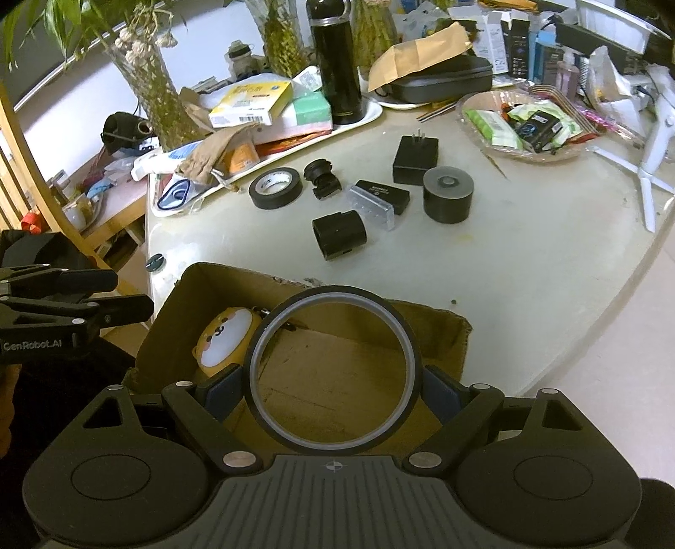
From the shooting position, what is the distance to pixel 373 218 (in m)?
0.358

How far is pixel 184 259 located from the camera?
385 millimetres

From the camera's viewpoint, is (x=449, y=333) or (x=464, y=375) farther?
(x=464, y=375)

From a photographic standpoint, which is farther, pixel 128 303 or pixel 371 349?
pixel 371 349

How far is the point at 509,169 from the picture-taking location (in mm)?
372

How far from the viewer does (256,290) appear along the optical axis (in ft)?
0.856

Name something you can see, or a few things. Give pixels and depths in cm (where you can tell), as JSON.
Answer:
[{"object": "open cardboard box", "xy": [236, 287], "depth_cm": 26.8}, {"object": "large thin tape ring", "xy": [337, 295]}, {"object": "yellow bear toy", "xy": [223, 338], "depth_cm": 24.7}]

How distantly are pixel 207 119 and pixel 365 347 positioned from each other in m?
0.461

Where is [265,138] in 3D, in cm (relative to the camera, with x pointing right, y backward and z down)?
(-11.1, -46.1, -25.0)

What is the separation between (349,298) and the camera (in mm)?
144

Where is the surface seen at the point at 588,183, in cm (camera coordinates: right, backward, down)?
(37.8, -33.5, -16.3)

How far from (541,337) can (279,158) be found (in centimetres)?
44.1

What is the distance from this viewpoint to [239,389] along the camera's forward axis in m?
0.122

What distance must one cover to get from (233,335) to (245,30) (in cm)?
100.0

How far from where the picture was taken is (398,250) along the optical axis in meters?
0.328

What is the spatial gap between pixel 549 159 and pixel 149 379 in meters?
0.557

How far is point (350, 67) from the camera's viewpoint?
16.38 inches

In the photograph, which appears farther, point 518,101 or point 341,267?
point 518,101
